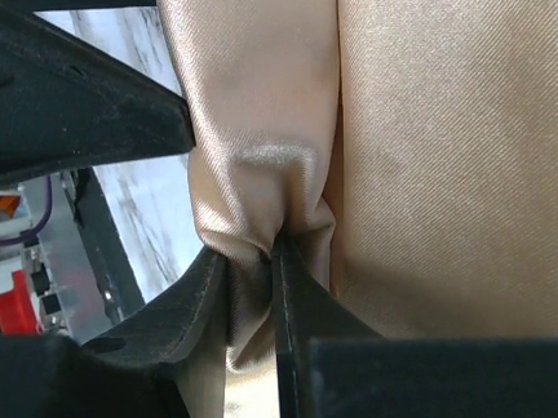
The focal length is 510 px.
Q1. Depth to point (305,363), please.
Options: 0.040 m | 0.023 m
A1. 0.040 m

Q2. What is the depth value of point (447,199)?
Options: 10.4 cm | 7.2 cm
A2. 10.4 cm

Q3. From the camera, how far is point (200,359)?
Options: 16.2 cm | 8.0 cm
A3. 8.0 cm

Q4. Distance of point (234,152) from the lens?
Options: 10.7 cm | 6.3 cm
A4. 10.7 cm

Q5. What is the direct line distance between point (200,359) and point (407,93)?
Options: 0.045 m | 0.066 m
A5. 0.066 m

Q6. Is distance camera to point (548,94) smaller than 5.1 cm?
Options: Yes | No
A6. No

